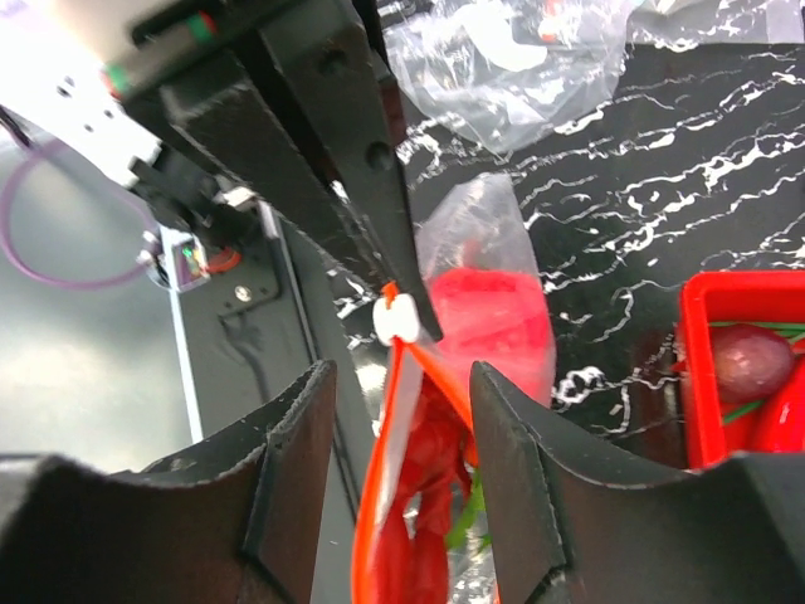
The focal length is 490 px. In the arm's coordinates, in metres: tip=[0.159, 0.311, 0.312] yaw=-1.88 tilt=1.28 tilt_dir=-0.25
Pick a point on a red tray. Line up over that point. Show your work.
Red tray: at (747, 296)
Going straight down, the gripper lands at: (416, 392)
Gap right in the picture ≈ 0.217 m
Gap up in the picture ≈ 0.107 m
Picture right, in the arm's axes = (cos(yaw), sin(yaw)) = (cos(-1.88), sin(-1.88)) = (-0.304, -0.953)
Picture up, in the arm's axes = (-sin(yaw), cos(yaw)) = (0.953, -0.304)
Move = gap right × picture right + gap up × picture up = 0.217 × (-0.304, -0.953) + 0.107 × (0.953, -0.304) = (0.036, -0.239) m
Goal = tip + move = (0.159, 0.311) + (0.036, -0.239) = (0.195, 0.072) m
Length of the move = √(0.036² + (-0.239)²) = 0.242 m
Already lined up (within 0.02 m)? 0.242 ≥ 0.02, so no
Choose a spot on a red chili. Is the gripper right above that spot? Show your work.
Red chili: at (781, 424)
Going straight down, the gripper lands at: (416, 392)
Gap right in the picture ≈ 0.229 m
Gap up in the picture ≈ 0.017 m (as if seen from straight overhead; perspective puts the point's pixel below the landing spot)
Picture right, in the arm's axes = (cos(yaw), sin(yaw)) = (cos(-1.88), sin(-1.88)) = (-0.304, -0.953)
Picture up, in the arm's axes = (-sin(yaw), cos(yaw)) = (0.953, -0.304)
Move = gap right × picture right + gap up × picture up = 0.229 × (-0.304, -0.953) + 0.017 × (0.953, -0.304) = (-0.053, -0.223) m
Goal = tip + move = (0.159, 0.311) + (-0.053, -0.223) = (0.106, 0.088) m
Length of the move = √((-0.053)² + (-0.223)²) = 0.229 m
Lined up (within 0.02 m)? 0.229 ≥ 0.02, so no
